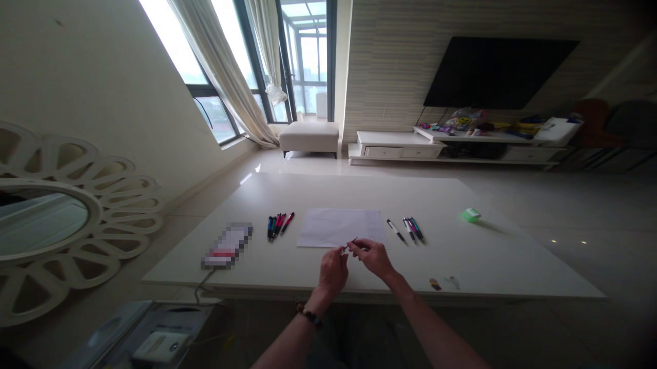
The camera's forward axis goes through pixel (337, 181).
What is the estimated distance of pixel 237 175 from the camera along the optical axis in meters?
1.995

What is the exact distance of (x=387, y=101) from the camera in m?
1.832

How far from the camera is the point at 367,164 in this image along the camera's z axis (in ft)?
6.269

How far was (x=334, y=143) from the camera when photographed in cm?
188.9

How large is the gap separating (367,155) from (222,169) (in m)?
1.557

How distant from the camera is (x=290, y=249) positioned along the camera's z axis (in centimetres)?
52.8

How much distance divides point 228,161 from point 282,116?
5.836ft

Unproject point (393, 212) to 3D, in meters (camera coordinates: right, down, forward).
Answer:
(0.234, 0.174, 0.677)

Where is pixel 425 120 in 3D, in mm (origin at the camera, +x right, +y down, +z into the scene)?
(1079, -984, 1974)

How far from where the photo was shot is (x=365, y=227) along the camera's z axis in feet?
1.956

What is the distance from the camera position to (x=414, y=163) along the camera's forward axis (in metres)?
1.843

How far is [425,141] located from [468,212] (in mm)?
1431

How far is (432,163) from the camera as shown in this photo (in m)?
1.917

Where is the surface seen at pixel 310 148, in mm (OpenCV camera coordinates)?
(-293, -493, 1848)

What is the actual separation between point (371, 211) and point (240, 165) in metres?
1.892

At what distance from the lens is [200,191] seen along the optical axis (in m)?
1.550

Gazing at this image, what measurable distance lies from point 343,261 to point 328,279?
6.0cm
